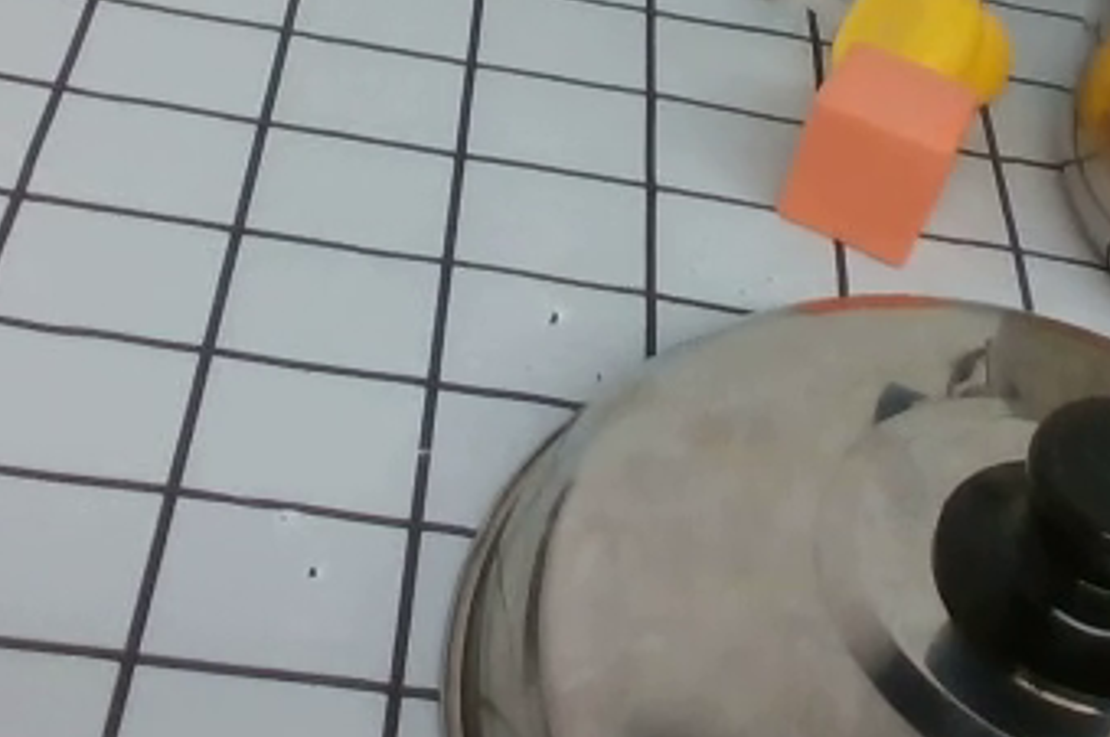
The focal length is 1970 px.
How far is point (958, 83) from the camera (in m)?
0.50
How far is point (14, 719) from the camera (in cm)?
34.8
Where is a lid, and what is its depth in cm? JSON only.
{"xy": [866, 640], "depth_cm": 34.2}
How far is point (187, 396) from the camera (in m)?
0.41
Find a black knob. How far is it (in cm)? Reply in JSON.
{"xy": [1072, 552], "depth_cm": 33.1}
